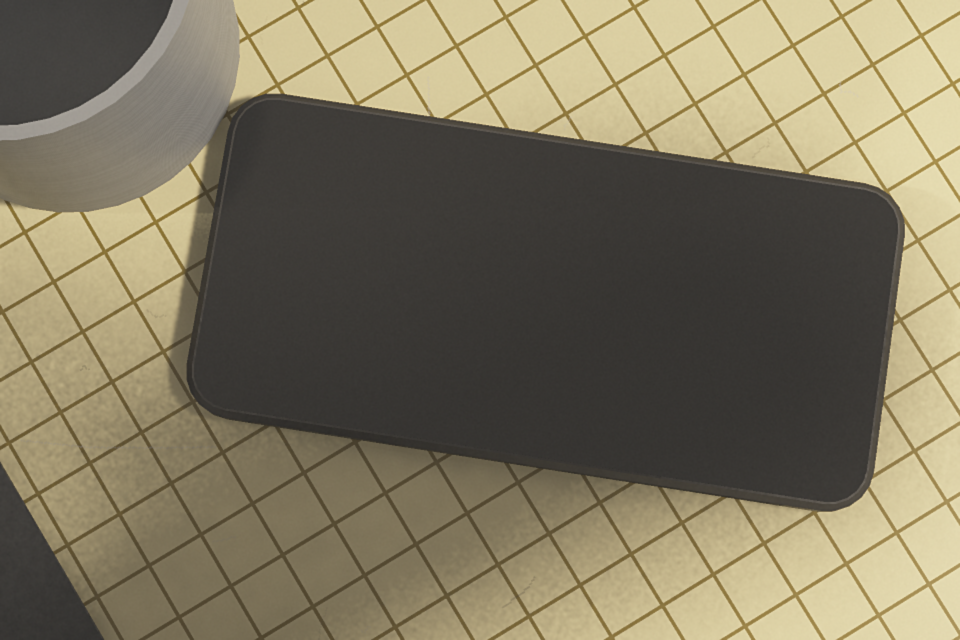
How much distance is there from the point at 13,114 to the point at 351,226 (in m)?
0.084

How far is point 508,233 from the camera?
1.561ft

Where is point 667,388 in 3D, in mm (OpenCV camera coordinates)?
(43, 16, 471)

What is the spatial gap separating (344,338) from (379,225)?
0.027 meters

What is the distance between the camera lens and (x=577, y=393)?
47.1 cm

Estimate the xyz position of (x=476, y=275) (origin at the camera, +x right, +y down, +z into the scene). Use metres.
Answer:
(-0.001, -0.010, 0.474)

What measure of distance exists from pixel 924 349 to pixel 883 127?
53mm

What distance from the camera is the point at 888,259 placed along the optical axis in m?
0.475

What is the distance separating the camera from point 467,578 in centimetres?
47.3

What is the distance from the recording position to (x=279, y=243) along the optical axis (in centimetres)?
47.5

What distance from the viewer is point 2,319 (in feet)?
1.578

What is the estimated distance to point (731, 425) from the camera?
470mm

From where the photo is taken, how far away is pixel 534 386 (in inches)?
18.54

